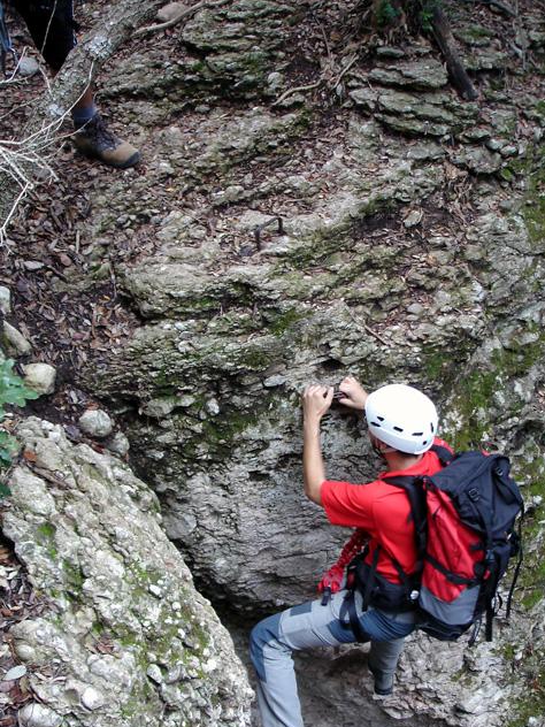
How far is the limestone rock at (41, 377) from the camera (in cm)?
445.3
